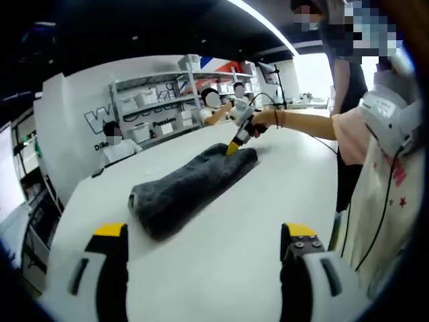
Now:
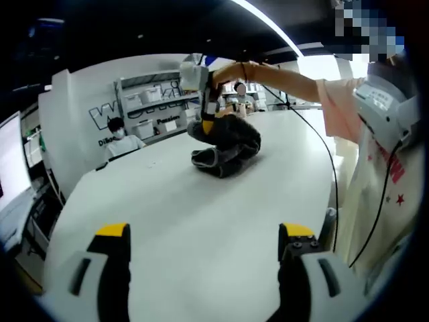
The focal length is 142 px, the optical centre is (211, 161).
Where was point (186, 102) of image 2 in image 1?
[181, 104]
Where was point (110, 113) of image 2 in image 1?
[105, 117]
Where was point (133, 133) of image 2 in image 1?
[129, 136]
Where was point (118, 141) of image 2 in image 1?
[114, 146]
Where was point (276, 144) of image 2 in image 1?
[277, 148]
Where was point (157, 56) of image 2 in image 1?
[151, 57]
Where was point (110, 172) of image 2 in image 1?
[107, 178]
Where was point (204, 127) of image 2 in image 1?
moved
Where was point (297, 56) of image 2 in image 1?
[292, 55]
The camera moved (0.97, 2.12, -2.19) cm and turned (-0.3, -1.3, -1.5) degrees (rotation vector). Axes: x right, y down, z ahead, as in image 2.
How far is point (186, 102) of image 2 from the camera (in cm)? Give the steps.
Match in image 1: (181, 104)
Lens distortion: too large to triangulate
Depth ~ 294.7 cm
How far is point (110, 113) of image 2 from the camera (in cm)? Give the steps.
Match in image 1: (105, 117)
Lens distortion: too large to triangulate
Depth ~ 203.4 cm
